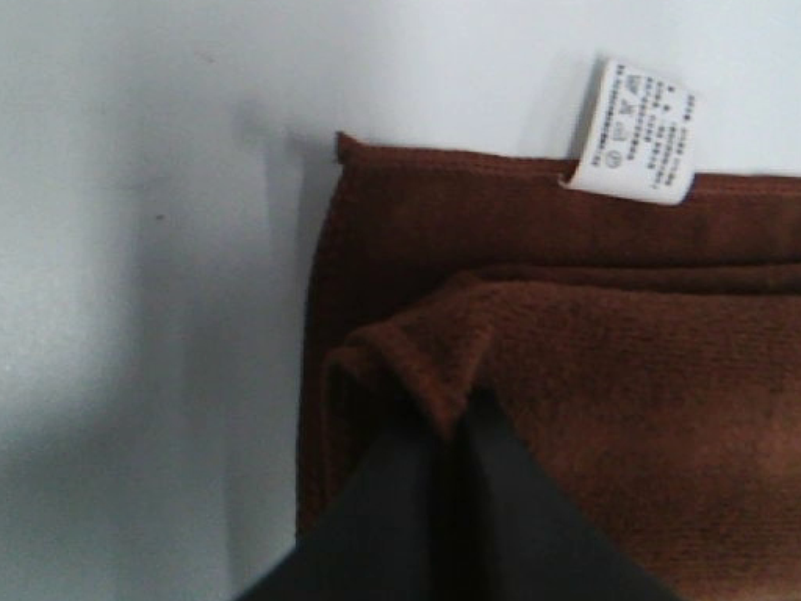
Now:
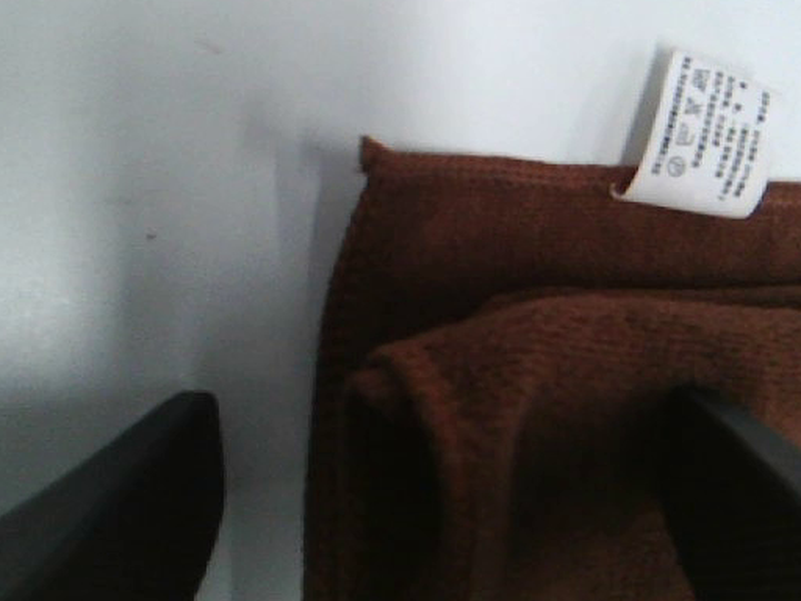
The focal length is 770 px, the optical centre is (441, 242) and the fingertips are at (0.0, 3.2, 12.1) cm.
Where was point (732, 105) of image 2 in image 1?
[661, 106]
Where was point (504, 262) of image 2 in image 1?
[466, 241]
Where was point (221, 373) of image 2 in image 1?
[221, 342]
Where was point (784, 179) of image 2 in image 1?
[712, 170]
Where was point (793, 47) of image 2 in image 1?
[721, 54]
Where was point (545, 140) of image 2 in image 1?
[499, 133]
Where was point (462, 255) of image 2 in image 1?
[429, 235]
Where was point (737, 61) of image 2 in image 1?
[669, 65]
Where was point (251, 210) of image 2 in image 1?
[244, 197]
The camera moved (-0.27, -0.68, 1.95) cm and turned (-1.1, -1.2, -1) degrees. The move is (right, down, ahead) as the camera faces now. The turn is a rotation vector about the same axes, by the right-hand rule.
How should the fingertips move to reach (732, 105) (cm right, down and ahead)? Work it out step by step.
Same point in image 1: (661, 106)
Lens distortion: small
Without the rotation = (661, 106) rotated by (1.1, 1.2, 1) degrees = (682, 94)
Shift in x = 682 - 732 = -50 px
Pixels from centre = 682 - 441 = 241 px
Depth = (focal length · move right - pixels from centre · move ahead) / shift = (770 · (-0.27) - 241 · 1.95) / (-50) = (-207.9 - 469.95) / (-50) = -677.85 / (-50) = 13.6 cm
Right of the camera = (x - centre x) · depth / focal length = (732 - 441) · 13.6 / 770 = 5.1 cm
Down from the camera = (y - centre y) · depth / focal length = (105 - 242) · 13.6 / 770 = -2.4 cm
Offset = (right, down, depth) - fingertips = (5.1, -2.4, 13.6) - (0.0, 3.2, 12.1) = (5.1, -5.6, 1.5) cm
Between the fingers? no
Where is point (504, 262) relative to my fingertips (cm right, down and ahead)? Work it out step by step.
Same point in image 1: (466, 241)
Lens distortion: small
Without the rotation = (466, 241) rotated by (1.1, 1.2, 1) degrees = (482, 227)
Shift in y = 227 - 262 = -35 px
Pixels from centre = 227 - 242 = -15 px
Depth = (focal length · move down - pixels from centre · move ahead) / shift = (770 · (-0.68) - (-15) · 1.95) / (-35) = (-523.6 - (-29.25)) / (-35) = -494.35 / (-35) = 14.1 cm
Right of the camera = (x - centre x) · depth / focal length = (504 - 441) · 14.1 / 770 = 1.2 cm
Down from the camera = (y - centre y) · depth / focal length = (262 - 242) · 14.1 / 770 = 0.4 cm
Offset = (right, down, depth) - fingertips = (1.2, 0.4, 14.1) - (0.0, 3.2, 12.1) = (1.2, -2.8, 2.0) cm
Between the fingers? no
